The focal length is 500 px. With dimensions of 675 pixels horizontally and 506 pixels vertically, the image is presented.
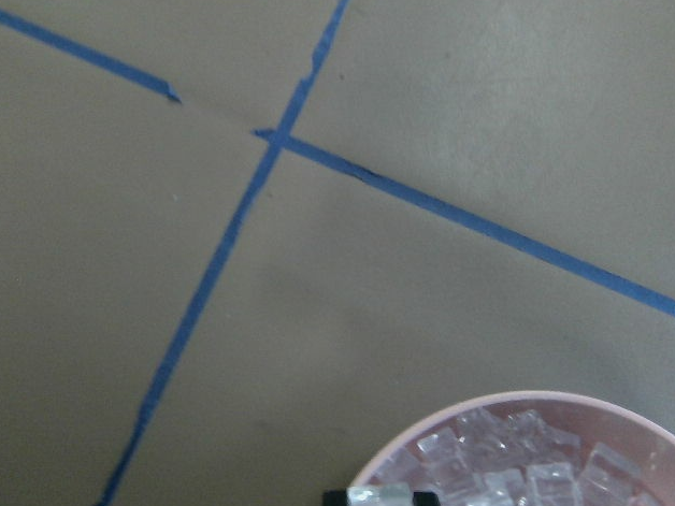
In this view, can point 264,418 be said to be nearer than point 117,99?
Yes

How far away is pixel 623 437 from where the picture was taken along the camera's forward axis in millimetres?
232

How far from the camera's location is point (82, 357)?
0.32 metres

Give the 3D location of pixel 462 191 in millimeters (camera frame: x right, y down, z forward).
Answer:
(83, -41, 329)

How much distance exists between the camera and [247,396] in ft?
1.02

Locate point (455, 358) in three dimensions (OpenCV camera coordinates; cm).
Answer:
(7.4, 6.6, 31.2)

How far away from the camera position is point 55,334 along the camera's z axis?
319mm

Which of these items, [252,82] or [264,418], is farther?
[252,82]

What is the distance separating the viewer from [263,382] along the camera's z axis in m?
0.31

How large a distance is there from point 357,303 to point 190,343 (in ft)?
0.36

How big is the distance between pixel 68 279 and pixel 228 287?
10.5 centimetres

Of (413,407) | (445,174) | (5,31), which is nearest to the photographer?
(413,407)

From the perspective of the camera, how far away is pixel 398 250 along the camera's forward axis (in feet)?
1.06

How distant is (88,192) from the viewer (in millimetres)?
334

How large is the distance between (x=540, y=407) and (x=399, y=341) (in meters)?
0.09

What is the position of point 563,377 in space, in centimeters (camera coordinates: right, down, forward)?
(14.1, 7.8, 30.9)

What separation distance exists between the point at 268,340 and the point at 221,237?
0.241 feet

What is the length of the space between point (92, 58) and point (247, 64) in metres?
0.11

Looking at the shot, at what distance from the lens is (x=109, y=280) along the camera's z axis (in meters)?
0.32

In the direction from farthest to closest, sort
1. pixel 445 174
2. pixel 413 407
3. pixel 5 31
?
1. pixel 5 31
2. pixel 445 174
3. pixel 413 407

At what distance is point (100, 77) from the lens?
347mm

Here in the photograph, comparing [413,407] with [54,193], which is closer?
[413,407]

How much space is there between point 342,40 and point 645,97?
0.21 metres
